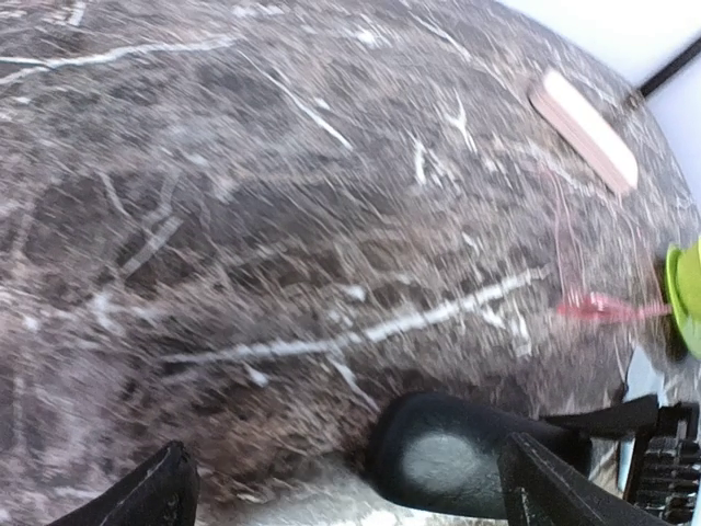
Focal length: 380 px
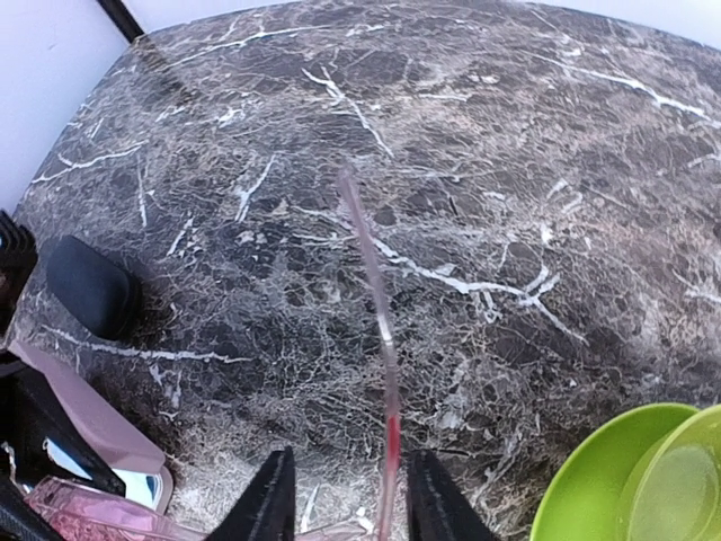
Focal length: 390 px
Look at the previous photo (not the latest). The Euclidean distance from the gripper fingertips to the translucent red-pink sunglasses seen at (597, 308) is 11.3 inches.
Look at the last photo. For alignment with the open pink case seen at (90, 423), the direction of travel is left.
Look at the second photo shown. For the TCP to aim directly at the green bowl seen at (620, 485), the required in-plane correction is 6.0 inches to the right and 3.5 inches down.
